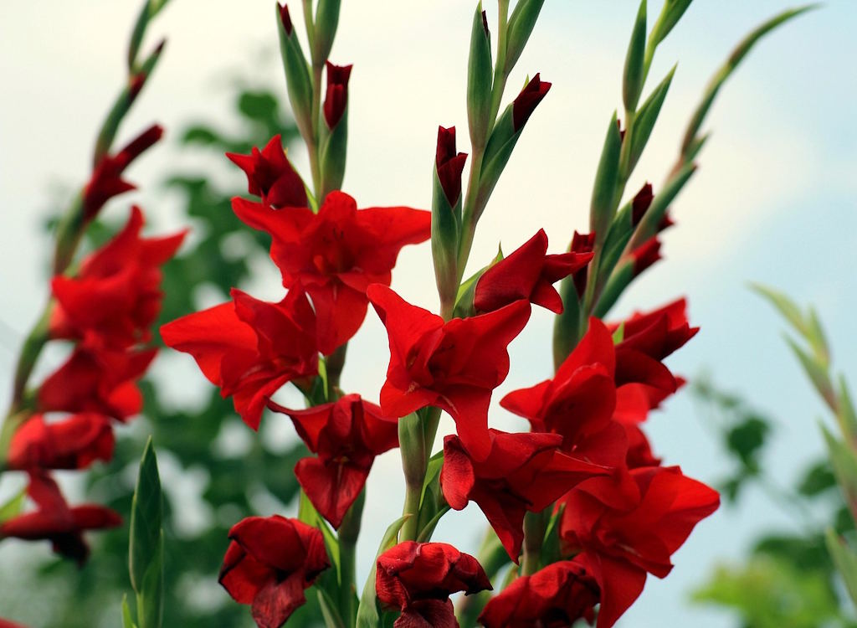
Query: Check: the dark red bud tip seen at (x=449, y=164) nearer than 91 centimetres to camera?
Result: yes
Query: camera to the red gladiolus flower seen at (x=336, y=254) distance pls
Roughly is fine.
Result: It's roughly 63 centimetres from the lens.
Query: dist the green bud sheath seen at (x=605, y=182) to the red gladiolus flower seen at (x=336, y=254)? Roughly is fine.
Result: Looks like 11 centimetres.
